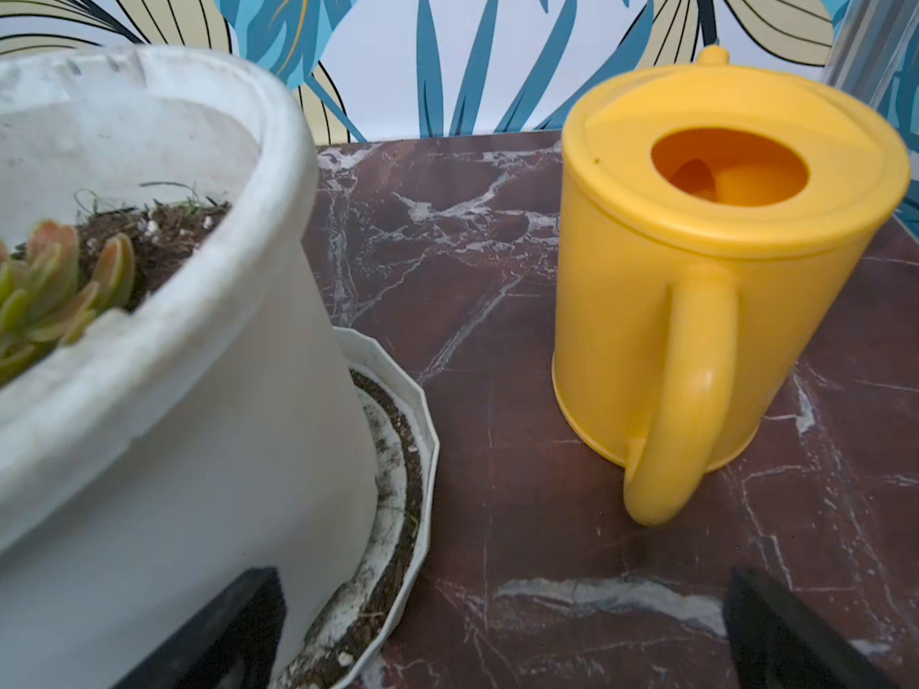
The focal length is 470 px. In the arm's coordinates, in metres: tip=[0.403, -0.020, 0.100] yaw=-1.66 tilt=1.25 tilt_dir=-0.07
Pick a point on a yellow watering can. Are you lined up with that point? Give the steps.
Yellow watering can: at (695, 237)
Where the gripper would land if it went straight down: (515, 686)
Offset right in the picture ~ 0.048 m
Offset up in the picture ~ 0.065 m
Picture right, in the arm's axes = (cos(yaw), sin(yaw)) = (cos(-1.66), sin(-1.66)) = (-0.089, -0.996)
Picture up, in the arm's axes = (-sin(yaw), cos(yaw)) = (0.996, -0.089)
Move = offset right * picture right + offset up * picture up = 0.048 * (-0.089, -0.996) + 0.065 * (0.996, -0.089) = (0.060, -0.054) m
New position = tip + move = (0.403, -0.020) + (0.060, -0.054) = (0.463, -0.074) m
Length of the move = sqrt(0.060**2 + (-0.054)**2) = 0.081 m
Lined up (within 0.02 m)? 0.081 >= 0.02, so no
